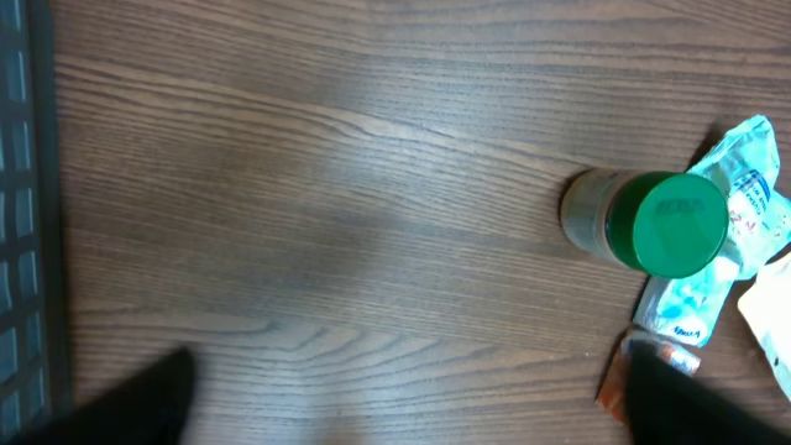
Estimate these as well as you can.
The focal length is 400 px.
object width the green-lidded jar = 6.1 centimeters.
